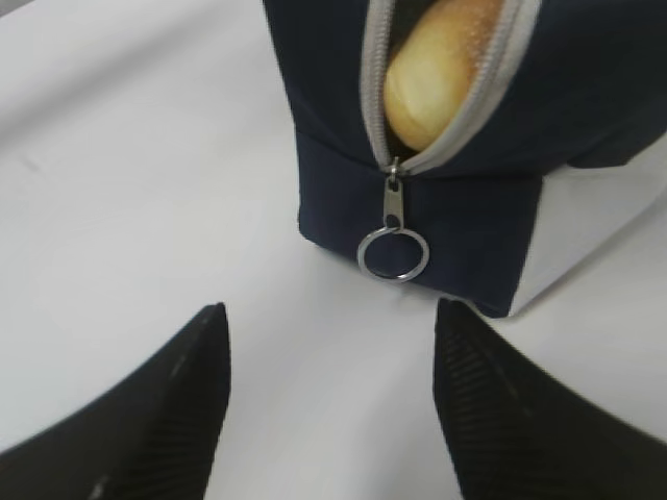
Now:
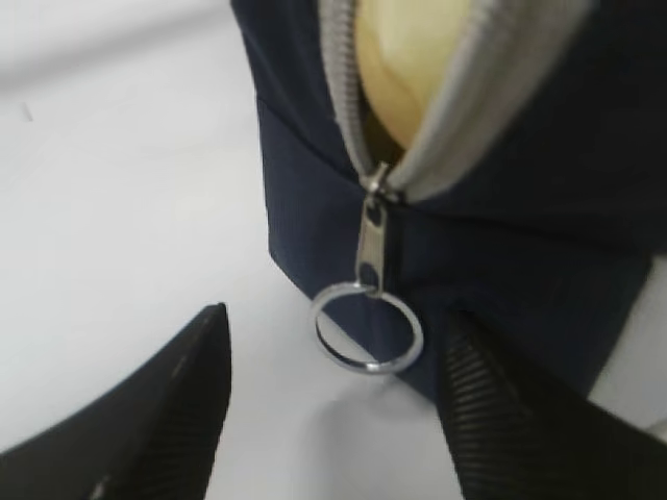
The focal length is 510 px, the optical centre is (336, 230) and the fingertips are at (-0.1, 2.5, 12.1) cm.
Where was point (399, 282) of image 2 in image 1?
[411, 221]
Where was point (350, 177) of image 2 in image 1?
[373, 167]
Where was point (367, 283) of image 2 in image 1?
[392, 226]
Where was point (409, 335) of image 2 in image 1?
[419, 253]
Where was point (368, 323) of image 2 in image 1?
[389, 251]
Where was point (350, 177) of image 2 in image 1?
[373, 167]
